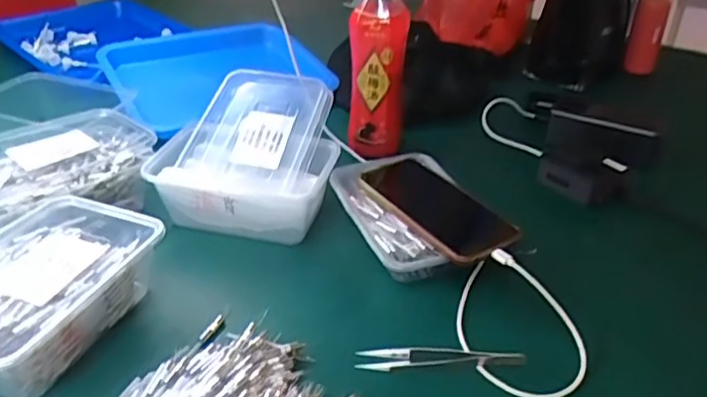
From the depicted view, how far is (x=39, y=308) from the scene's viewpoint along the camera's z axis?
1.441ft

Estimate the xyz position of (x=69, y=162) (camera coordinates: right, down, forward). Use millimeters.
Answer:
(-272, -35, 594)

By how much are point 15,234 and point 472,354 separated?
15.10 inches

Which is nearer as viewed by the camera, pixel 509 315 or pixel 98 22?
pixel 509 315

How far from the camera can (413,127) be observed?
30.60 inches

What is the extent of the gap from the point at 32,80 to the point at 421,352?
0.62 m

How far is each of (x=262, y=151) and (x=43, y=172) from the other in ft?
0.67

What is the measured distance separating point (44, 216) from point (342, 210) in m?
0.26

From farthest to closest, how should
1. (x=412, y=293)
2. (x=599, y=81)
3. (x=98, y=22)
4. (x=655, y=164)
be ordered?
(x=98, y=22), (x=599, y=81), (x=655, y=164), (x=412, y=293)

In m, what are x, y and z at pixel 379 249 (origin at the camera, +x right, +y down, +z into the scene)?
(0.024, 0.046, 0.547)

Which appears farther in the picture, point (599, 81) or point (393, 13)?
point (599, 81)

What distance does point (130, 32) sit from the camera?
1.12m

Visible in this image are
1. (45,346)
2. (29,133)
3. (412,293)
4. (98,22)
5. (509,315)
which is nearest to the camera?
(45,346)

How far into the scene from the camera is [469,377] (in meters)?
0.46

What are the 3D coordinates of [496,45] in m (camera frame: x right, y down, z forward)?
(0.242, -0.258, 1.020)

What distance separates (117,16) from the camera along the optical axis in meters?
1.16

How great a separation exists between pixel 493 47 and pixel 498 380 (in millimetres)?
692

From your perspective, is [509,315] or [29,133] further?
[29,133]

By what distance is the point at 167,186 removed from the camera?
1.886 ft

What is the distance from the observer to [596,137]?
76.8 cm

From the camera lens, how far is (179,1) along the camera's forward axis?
1.68 metres

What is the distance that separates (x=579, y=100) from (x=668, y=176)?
243 millimetres

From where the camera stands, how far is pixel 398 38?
2.209 ft
